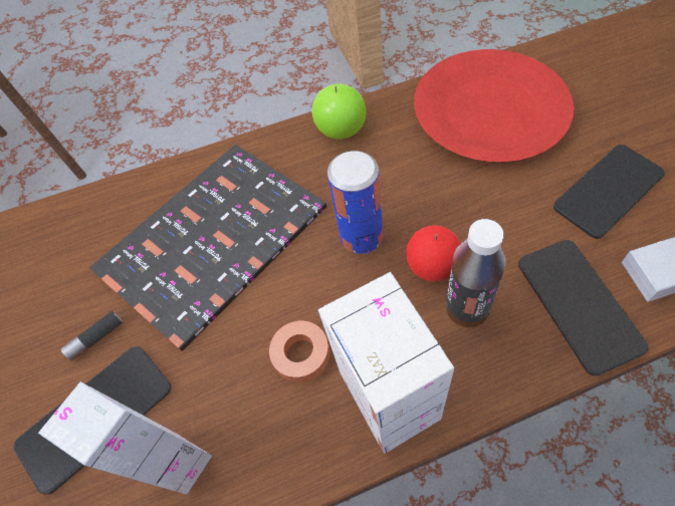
Operator: Need depth of the box @ 388,360 from the camera. Use centimetres.
Robot: about 38.6 centimeters
Operator: Need depth of the plate @ 493,105 from the camera. Use centimetres.
Robot: about 72.9 centimeters
Operator: Need depth of the point at 270,255 from the camera. Use centimetres.
Robot: about 63.4 centimeters
